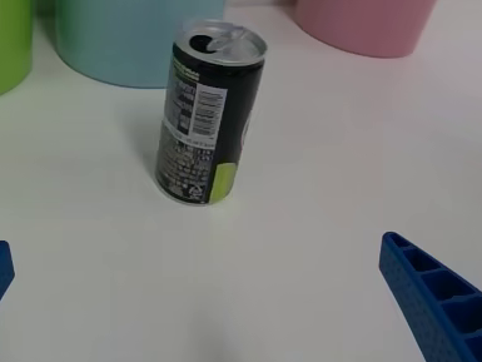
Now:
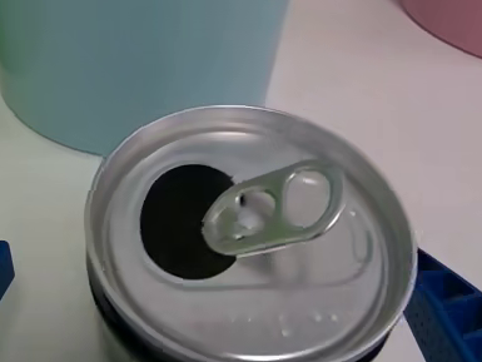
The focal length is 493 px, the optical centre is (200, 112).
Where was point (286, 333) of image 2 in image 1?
[232, 59]
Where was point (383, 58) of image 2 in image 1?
[282, 47]
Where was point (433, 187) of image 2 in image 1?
[305, 102]
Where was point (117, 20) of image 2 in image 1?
[145, 8]
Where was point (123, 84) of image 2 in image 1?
[144, 42]
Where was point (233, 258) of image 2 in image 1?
[216, 50]
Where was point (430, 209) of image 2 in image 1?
[302, 110]
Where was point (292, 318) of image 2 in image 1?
[233, 58]
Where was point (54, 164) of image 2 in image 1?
[102, 91]
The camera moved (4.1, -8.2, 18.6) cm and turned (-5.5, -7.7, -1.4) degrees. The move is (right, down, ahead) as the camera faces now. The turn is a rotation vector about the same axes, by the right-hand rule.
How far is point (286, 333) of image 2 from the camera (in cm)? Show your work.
Match in image 1: (232, 59)
Lens distortion: small
Corrected for the turn = (232, 59) rotated by (5.5, 7.7, 1.4) degrees = (303, 11)
Shift in y = 11 - 333 = -322 px
Pixels from centre = 11 - 112 = -101 px
Depth = (focal length * move down - pixels from centre * move ahead) / shift = (493 * (-8.2) - (-101) * 18.6) / (-322) = (-4042.6 - (-1878.6)) / (-322) = -2164 / (-322) = 6.7 cm
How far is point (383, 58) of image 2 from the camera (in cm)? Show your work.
Match in image 1: (282, 47)
Lens distortion: small
Corrected for the turn = (282, 47) rotated by (5.5, 7.7, 1.4) degrees = (357, -2)
Shift in y = -2 - 58 = -60 px
Pixels from centre = -2 - 112 = -114 px
Depth = (focal length * move down - pixels from centre * move ahead) / shift = (493 * (-8.2) - (-114) * 18.6) / (-60) = (-4042.6 - (-2120.4)) / (-60) = -1922.2 / (-60) = 32.0 cm
